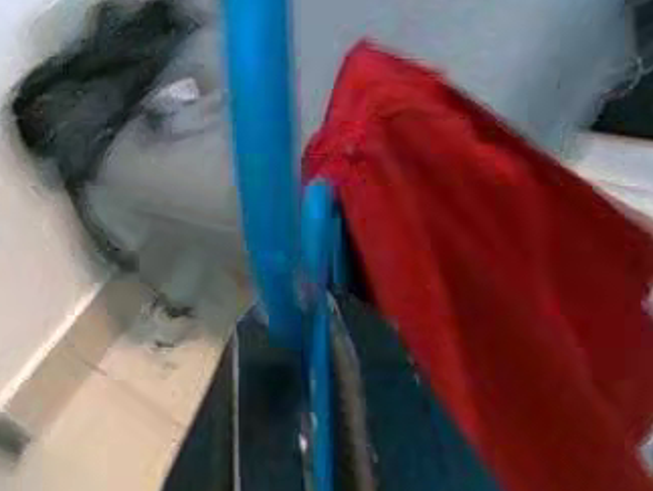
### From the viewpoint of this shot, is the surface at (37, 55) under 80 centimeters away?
Nope

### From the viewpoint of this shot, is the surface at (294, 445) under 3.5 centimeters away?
Nope

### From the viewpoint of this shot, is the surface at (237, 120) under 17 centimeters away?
Yep

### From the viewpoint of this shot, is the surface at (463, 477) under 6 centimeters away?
Nope

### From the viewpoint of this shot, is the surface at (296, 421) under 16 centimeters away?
Yep

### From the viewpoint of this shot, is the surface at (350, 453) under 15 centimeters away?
Yep

